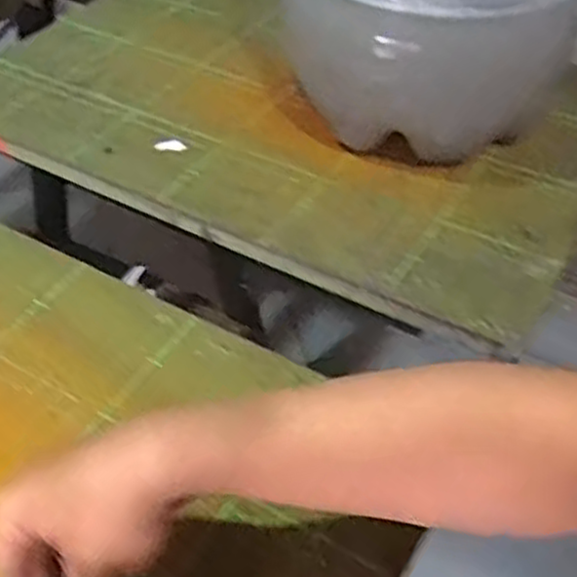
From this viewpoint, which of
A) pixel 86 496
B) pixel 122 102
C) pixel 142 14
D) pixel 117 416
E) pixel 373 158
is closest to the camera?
pixel 86 496

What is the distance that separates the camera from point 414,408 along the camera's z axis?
1.069ft

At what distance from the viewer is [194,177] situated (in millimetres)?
640

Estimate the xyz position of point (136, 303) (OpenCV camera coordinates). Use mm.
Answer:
(-107, 11, 535)

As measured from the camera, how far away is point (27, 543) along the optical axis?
32.4 cm

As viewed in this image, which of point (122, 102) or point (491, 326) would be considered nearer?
point (491, 326)

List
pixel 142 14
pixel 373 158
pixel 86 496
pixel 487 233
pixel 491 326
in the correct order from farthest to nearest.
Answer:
1. pixel 142 14
2. pixel 373 158
3. pixel 487 233
4. pixel 491 326
5. pixel 86 496

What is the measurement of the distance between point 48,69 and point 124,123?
0.126 meters

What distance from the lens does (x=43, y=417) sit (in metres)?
0.466

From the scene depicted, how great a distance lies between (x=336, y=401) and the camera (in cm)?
32.7

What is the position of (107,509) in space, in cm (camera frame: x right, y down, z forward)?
(-7.5, 9.2, 31.3)

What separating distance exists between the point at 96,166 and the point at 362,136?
231mm

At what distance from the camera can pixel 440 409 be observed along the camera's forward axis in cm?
32.7

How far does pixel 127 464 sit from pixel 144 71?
1.734 feet

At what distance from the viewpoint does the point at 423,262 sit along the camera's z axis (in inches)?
22.60

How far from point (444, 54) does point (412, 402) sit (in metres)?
0.384

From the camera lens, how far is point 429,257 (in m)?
0.576

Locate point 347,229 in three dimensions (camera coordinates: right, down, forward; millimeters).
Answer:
(46, -46, 597)

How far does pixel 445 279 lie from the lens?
56.1 cm

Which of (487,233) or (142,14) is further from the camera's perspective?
(142,14)

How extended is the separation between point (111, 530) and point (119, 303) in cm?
24.0

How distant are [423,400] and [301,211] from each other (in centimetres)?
30.6
